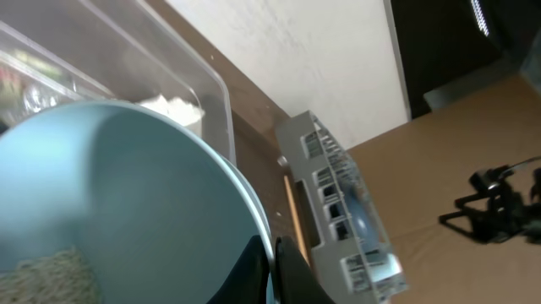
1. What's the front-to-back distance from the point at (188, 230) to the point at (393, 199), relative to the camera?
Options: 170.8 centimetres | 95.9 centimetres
95.9 centimetres
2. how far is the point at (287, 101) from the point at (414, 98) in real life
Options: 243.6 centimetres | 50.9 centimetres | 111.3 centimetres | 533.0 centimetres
50.9 centimetres
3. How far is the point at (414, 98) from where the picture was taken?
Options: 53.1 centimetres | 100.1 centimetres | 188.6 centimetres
100.1 centimetres
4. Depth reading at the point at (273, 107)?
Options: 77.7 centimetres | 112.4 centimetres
77.7 centimetres
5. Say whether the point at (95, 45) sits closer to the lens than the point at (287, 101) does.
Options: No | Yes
Yes
